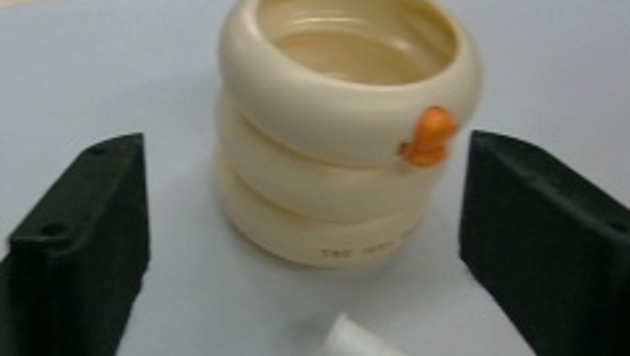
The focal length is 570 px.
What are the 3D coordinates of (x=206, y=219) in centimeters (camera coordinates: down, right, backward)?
(1.9, -5.0, -25.9)

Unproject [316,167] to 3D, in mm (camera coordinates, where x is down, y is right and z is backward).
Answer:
(-4, 0, -207)

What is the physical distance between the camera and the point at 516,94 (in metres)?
0.367

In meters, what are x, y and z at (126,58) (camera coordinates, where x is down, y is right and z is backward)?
(-0.072, -0.114, -0.327)

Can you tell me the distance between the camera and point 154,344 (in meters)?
0.215

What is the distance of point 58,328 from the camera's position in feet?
0.221

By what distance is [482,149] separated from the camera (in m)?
0.098

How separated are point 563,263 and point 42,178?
240 millimetres

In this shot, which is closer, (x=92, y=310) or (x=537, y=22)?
(x=92, y=310)

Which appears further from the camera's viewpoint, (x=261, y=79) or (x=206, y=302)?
(x=206, y=302)

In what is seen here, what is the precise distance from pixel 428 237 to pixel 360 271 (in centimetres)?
4.1

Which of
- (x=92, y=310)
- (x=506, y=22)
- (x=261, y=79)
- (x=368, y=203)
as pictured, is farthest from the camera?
(x=506, y=22)

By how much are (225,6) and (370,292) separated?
0.233 meters

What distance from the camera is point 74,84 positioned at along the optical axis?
304 mm

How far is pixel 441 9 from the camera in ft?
0.747

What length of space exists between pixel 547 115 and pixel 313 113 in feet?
0.723

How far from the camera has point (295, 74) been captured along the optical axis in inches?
7.54

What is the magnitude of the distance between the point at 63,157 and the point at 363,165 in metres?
0.156

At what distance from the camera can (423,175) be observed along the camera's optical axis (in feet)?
0.718

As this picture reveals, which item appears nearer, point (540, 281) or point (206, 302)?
point (540, 281)

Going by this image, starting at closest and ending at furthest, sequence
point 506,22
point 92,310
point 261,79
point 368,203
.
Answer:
point 92,310, point 261,79, point 368,203, point 506,22

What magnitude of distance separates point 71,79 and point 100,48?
1.34 inches

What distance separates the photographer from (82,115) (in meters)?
0.290
